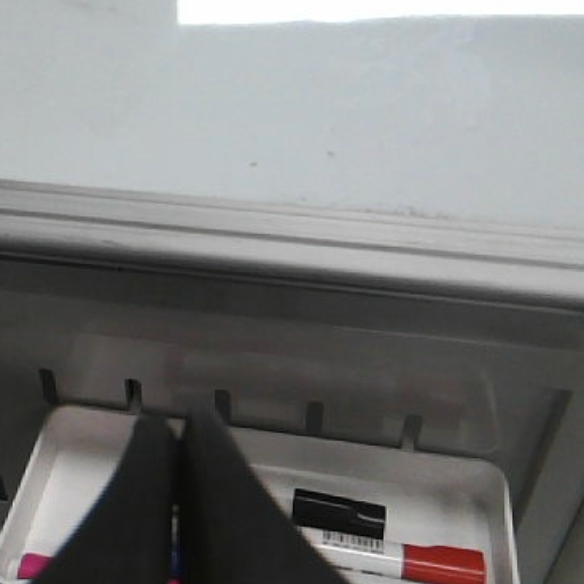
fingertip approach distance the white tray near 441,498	17.8 cm.
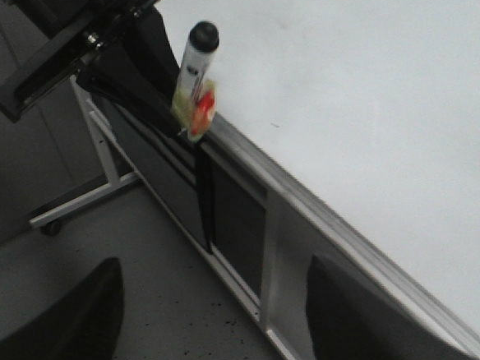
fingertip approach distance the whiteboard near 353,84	21.4 cm.
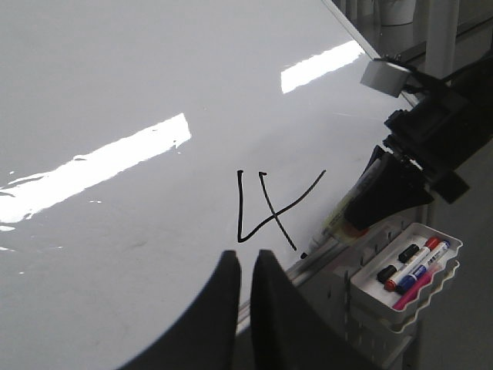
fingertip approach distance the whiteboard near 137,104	31.6 cm.
